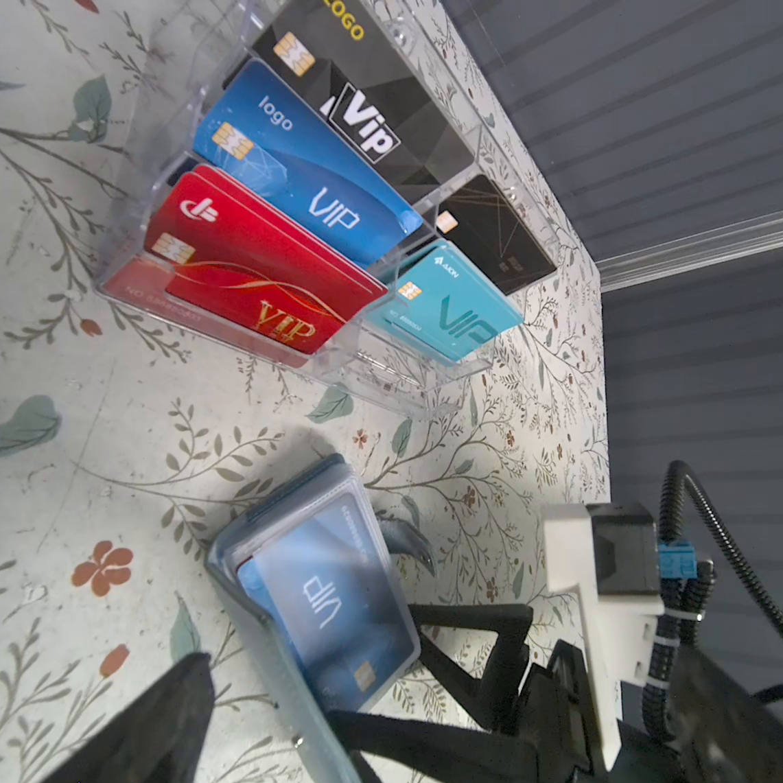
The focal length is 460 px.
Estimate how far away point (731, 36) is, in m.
0.455
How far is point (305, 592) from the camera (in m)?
0.191
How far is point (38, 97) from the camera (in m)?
0.154
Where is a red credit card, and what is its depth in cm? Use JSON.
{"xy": [257, 270], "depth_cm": 17.8}
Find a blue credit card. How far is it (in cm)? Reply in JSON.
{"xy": [262, 135], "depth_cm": 15.6}
